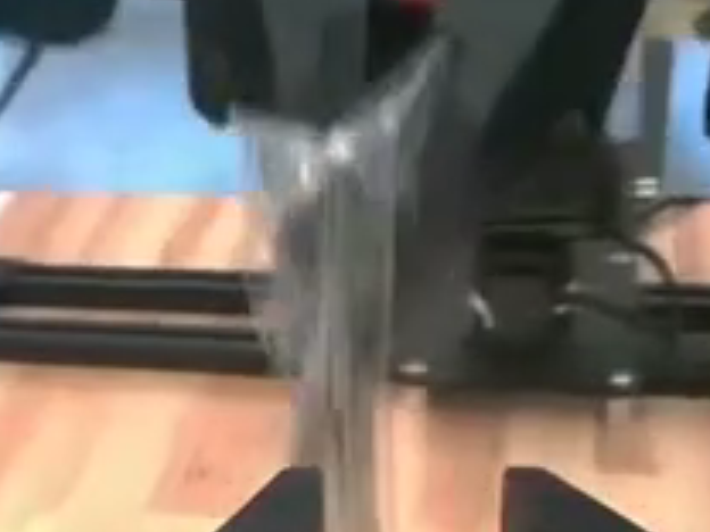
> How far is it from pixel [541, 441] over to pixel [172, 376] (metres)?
0.215 metres.
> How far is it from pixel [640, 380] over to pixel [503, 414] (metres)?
0.072 metres.
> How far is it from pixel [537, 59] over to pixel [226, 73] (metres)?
0.053 metres.
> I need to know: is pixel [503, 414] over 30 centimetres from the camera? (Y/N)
Y.
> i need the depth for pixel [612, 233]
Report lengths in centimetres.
57.7 centimetres.
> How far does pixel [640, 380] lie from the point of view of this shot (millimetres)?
571 millimetres.
